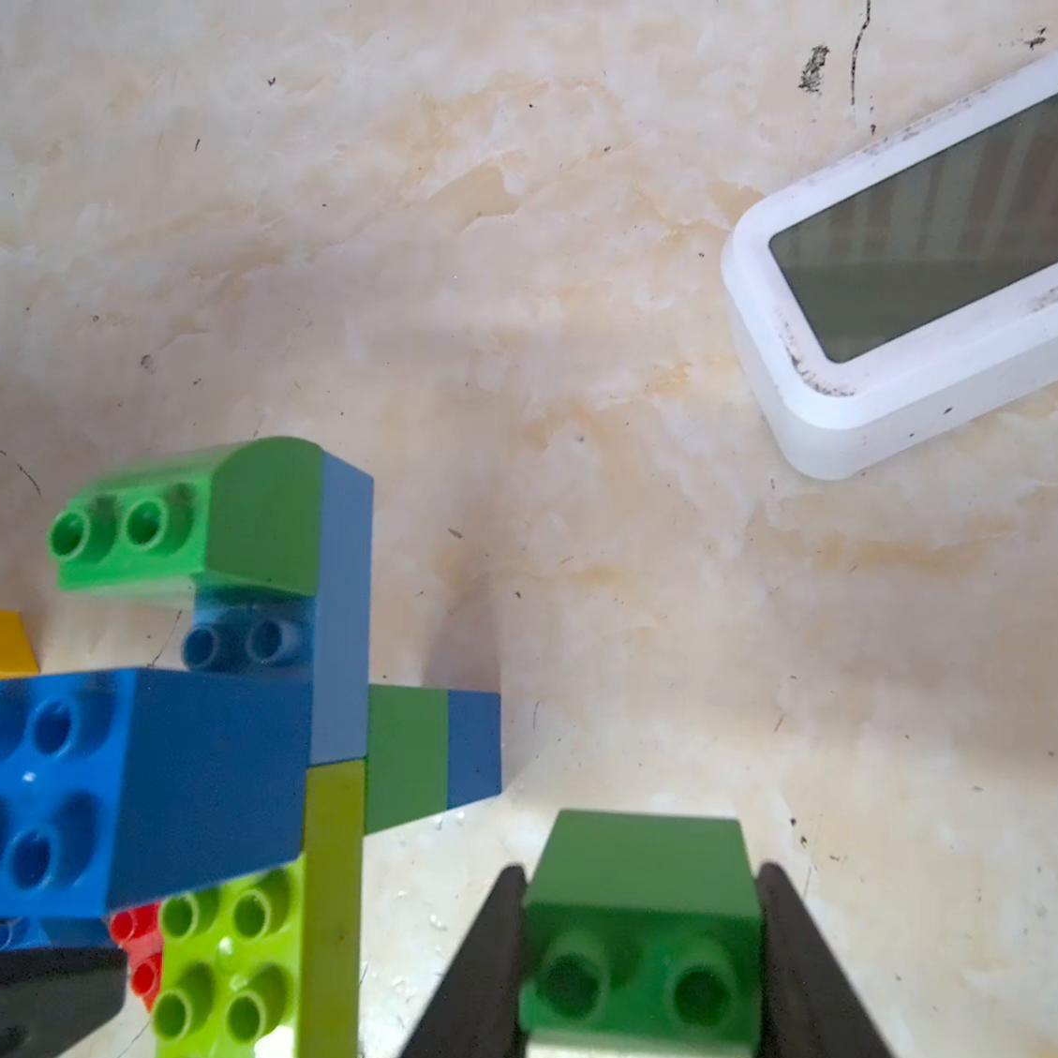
**Determine whether the lime brick at pixel (255, 1013) must move left or right to become horizontally centred in the image.**
Right.

**if the fingers only open to 3 inches, is the green end brick at pixel (643, 900) too wide for them?**
No.

**To get the lime brick at pixel (255, 1013) to the blue brick at pixel (124, 798), which way does it have to go in the frame: down or up?**
Up.

**the move from the blue brick at pixel (124, 798) to the green end brick at pixel (643, 900) in camera left/right, up/down, forward/back?**
2.9 inches right / 0.4 inches down / 0.2 inches back.

